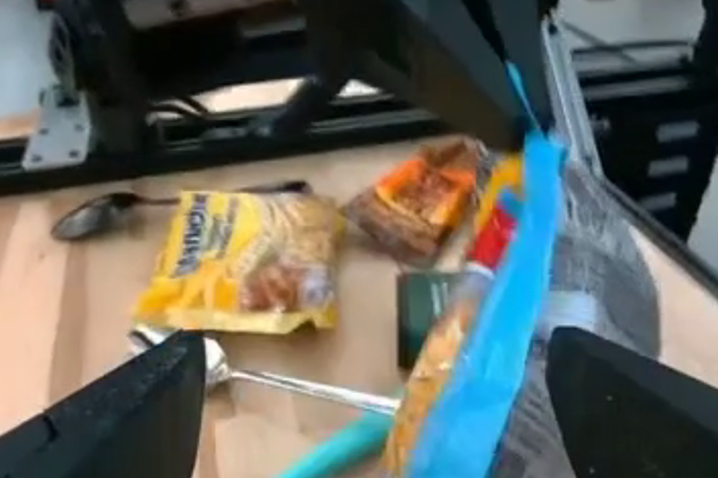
Query: The yellow snack bag seen at (247, 257) lands on which side, right or left, if the image is flipped top-to-bottom?
A) right
B) left
Result: B) left
Query: If someone blew on the yellow snack bag seen at (247, 257) from the side facing away from the middle of the photo, which way would it drift in the image, right or left?
A) right
B) left
Result: A) right
